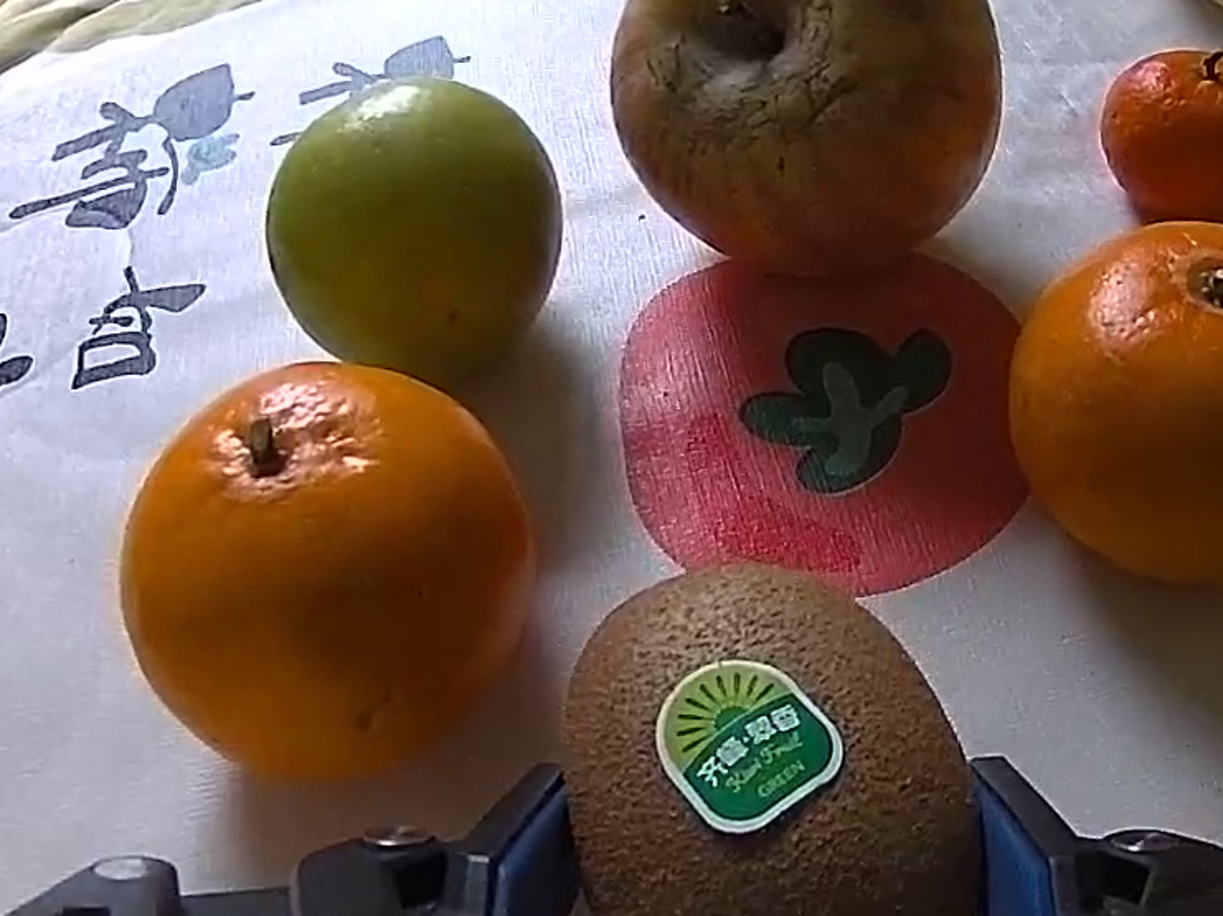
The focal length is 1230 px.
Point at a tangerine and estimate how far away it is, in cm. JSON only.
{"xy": [330, 555], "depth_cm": 15.0}
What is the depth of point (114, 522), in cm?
21.3
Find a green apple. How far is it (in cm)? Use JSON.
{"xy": [413, 228], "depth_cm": 19.9}
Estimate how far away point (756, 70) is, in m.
0.198
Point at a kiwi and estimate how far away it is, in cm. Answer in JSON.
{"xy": [826, 913], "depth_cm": 12.3}
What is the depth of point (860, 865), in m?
0.124
